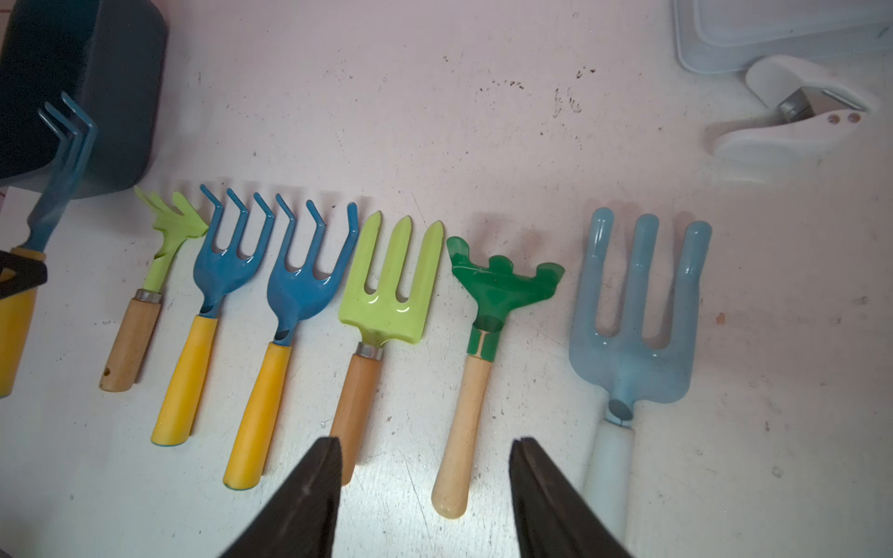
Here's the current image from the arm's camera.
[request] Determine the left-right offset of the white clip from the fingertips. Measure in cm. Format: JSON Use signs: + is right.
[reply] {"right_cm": 20.4}
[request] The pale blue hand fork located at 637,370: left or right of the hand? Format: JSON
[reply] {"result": "right"}
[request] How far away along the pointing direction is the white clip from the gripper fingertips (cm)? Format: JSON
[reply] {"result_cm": 15.5}
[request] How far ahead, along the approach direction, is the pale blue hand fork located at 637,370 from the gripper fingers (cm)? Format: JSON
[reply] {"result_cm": 8.1}
